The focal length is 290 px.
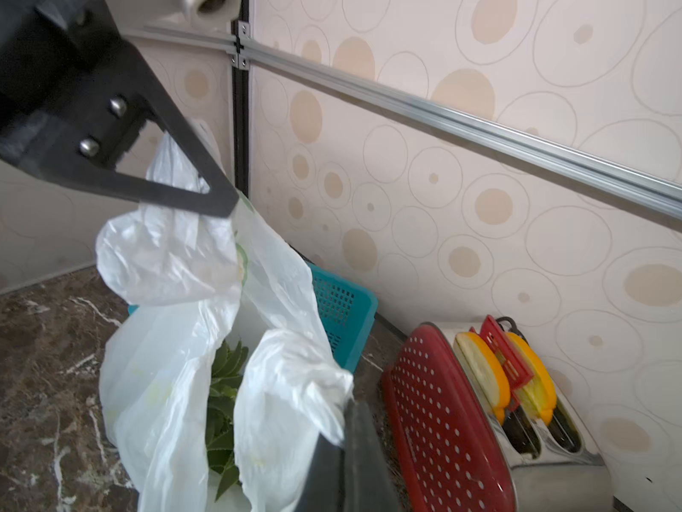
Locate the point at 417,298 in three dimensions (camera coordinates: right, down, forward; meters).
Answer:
(0.171, 0.089, 0.634)

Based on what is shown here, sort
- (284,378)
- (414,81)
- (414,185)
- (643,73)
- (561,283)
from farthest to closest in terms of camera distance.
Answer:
(414,185), (414,81), (561,283), (643,73), (284,378)

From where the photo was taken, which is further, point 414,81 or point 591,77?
point 414,81

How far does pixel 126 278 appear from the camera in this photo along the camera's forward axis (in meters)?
0.130

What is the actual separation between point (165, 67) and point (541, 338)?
0.893 metres

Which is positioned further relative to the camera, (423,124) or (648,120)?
(423,124)

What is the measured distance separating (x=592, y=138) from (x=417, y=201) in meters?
0.264

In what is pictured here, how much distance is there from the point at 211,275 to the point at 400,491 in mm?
440

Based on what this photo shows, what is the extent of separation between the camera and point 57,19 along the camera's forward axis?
0.100 meters

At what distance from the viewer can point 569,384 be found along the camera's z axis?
484 millimetres

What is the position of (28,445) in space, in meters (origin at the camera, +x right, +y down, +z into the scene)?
(-0.406, 0.230, 0.381)

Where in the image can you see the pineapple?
[221,398]

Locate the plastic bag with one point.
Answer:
[169, 398]

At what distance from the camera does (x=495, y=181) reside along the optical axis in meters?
0.457

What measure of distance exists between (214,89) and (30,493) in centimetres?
74.3

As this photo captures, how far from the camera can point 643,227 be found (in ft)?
1.191

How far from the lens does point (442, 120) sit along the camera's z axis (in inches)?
17.82

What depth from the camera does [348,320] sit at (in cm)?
60.3

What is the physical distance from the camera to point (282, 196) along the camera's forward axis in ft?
2.656
